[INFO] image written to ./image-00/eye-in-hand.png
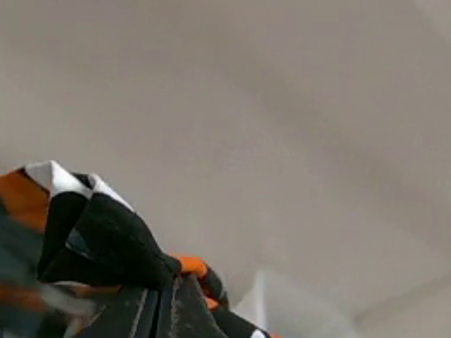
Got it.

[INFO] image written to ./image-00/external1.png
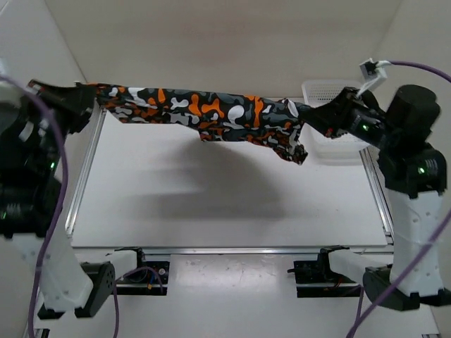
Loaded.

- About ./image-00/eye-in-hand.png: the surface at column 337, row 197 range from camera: 958 mm
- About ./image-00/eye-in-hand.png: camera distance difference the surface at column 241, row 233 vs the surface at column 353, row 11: 291 mm
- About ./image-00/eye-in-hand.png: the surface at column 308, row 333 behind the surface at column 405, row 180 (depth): 249 mm
